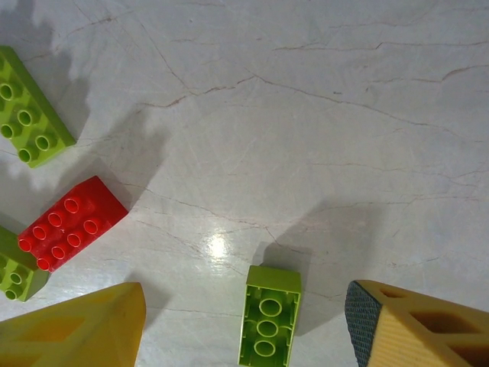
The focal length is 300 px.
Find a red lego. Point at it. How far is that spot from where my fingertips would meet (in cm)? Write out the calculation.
Where the fingertips would meet: at (245, 297), depth ≈ 9.3 cm
Red lego: at (89, 210), depth ≈ 17.4 cm
Forward = object depth − fingertip depth = 17.4 − 9.3 = 8.1 cm
Right of the fingertips ≈ -9.0 cm
Down from the fingertips ≈ -2.0 cm
Straight-line distance = √(forward² + right² + down²) = √(8.1² + (-9.0)² + (-2.0)²) = 12.3 cm
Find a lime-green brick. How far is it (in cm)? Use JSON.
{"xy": [21, 275], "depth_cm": 19.5}
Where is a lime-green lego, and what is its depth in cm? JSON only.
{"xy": [31, 124], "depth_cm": 16.7}
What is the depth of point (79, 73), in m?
0.17
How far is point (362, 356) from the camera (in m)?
0.08
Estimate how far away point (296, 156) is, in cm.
16.5
